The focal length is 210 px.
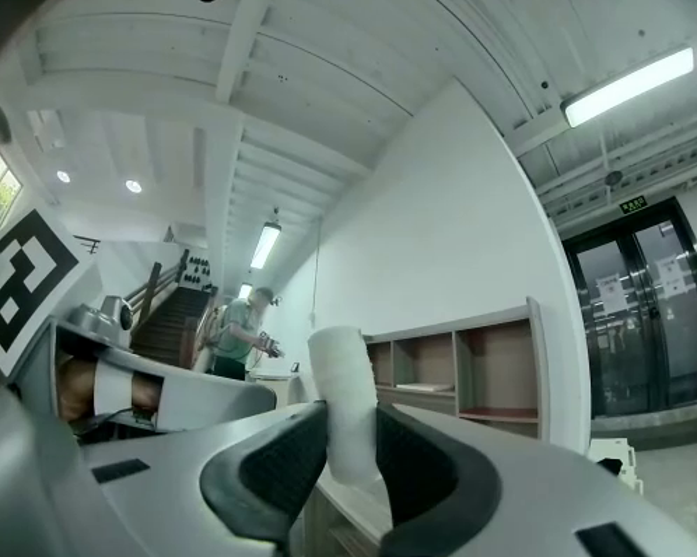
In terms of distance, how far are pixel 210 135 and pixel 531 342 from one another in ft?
7.254

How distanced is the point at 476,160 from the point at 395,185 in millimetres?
600

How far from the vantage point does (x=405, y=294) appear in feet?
3.512

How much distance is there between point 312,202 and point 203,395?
2.432 meters

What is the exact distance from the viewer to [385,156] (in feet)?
5.231

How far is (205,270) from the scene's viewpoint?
568.6 centimetres

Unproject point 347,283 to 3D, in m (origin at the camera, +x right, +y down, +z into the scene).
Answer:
(-0.005, 0.037, 1.611)

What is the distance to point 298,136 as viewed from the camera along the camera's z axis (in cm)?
141.3

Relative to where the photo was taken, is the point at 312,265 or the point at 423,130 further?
the point at 312,265

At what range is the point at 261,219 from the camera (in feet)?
8.300

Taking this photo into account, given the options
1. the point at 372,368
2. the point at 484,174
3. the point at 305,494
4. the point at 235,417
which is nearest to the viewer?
the point at 305,494

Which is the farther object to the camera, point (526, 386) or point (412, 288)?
point (412, 288)

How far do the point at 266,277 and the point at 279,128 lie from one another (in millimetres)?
3053

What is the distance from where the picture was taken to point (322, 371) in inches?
4.21

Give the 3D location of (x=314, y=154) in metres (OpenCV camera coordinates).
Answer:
(-0.270, -0.987, 1.563)

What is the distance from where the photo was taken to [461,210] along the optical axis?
889 mm

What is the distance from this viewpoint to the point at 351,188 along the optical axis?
1976 mm

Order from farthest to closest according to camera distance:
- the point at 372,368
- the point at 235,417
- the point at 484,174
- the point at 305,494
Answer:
the point at 372,368 > the point at 484,174 > the point at 235,417 > the point at 305,494

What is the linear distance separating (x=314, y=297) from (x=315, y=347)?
6.713 feet

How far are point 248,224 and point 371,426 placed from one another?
295.0cm

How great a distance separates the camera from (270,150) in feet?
5.548

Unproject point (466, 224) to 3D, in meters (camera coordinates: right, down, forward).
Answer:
(0.514, -0.244, 0.849)
